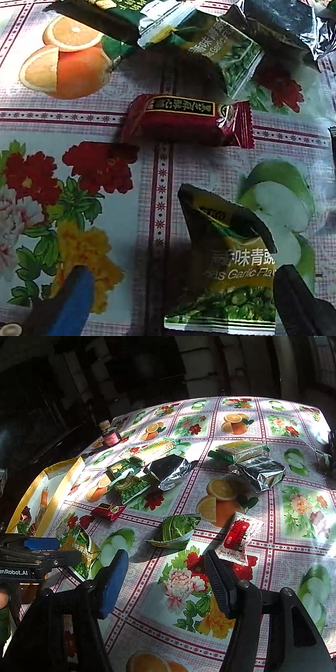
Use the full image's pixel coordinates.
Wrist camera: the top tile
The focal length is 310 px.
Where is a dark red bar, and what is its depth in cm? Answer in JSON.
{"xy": [186, 114], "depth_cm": 15.8}
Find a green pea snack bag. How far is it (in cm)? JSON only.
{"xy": [223, 272], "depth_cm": 11.9}
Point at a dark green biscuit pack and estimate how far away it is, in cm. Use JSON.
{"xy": [117, 6], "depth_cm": 19.6}
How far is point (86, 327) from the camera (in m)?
0.13
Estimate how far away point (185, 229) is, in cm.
15.3
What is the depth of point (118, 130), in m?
0.17
